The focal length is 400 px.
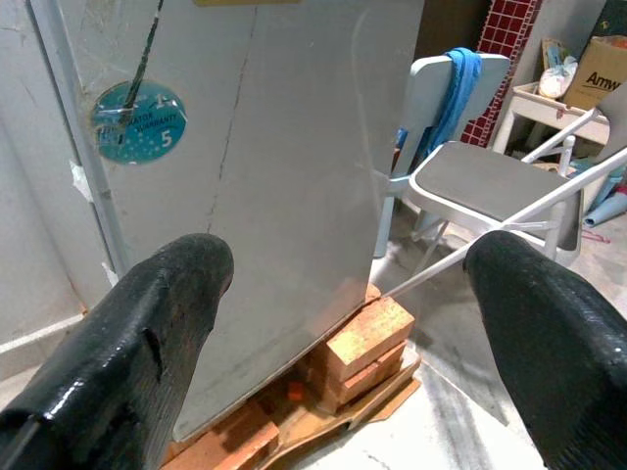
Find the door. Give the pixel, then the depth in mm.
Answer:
[254,147], 406 mm

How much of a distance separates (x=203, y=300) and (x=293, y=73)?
1.186 ft

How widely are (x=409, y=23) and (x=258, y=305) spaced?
42.4 cm

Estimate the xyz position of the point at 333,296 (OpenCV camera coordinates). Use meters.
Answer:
(0.039, 0.117, 0.716)

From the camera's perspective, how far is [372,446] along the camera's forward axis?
0.811 meters

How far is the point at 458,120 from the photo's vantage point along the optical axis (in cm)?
109.8

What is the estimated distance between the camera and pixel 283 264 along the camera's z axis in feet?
1.798

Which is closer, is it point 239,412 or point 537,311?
point 537,311

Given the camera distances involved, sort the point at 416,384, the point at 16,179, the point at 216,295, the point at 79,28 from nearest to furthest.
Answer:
1. the point at 216,295
2. the point at 79,28
3. the point at 16,179
4. the point at 416,384

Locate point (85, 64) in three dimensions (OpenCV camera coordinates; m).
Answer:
(-0.153, -0.113, 0.267)

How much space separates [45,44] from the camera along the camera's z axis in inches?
10.51

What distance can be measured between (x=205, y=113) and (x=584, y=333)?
33.7cm

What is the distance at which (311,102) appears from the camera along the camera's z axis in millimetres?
437

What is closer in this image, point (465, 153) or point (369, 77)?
point (369, 77)

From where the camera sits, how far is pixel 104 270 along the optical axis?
43.3 centimetres

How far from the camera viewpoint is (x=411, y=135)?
1.067 m

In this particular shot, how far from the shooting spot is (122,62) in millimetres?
281

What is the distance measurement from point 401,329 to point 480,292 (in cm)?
77.1
